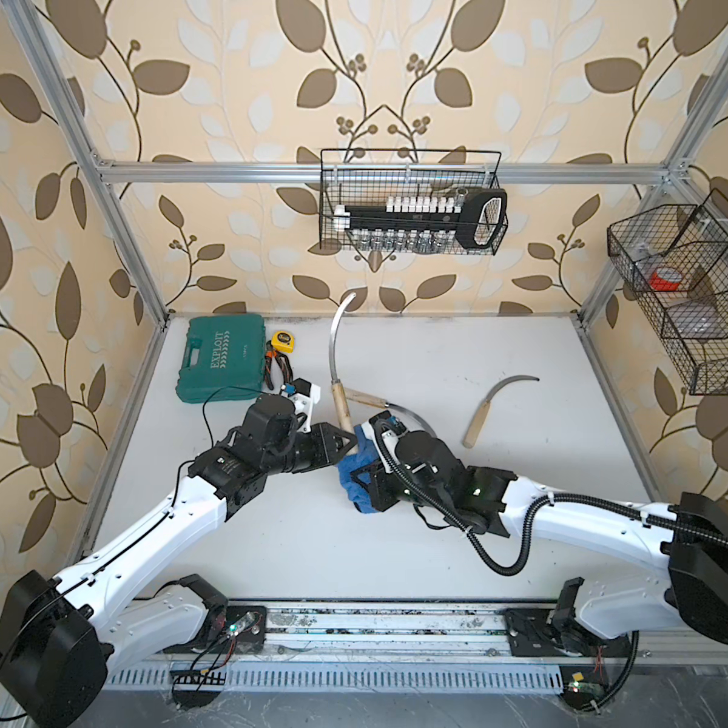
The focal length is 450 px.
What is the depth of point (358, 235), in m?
0.88
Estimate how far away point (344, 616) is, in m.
0.78
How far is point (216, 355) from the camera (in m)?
1.08
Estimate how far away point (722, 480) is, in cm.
82.8
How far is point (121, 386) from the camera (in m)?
1.08
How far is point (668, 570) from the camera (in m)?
0.42
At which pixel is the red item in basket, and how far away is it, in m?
(656, 283), 0.825 m
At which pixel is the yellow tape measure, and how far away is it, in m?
(283, 340), 1.151 m
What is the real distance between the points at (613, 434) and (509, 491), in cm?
58.8
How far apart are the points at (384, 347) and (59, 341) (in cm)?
75.3
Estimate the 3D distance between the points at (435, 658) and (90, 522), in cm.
71.9
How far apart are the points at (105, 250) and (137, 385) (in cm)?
34.1
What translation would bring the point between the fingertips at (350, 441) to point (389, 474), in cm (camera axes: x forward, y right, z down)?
-7.4, 5.9, 3.8
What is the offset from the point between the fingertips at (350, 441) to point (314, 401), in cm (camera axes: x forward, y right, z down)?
-3.8, -6.0, -7.3
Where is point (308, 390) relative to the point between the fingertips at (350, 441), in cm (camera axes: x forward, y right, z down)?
-3.7, -7.1, -9.1
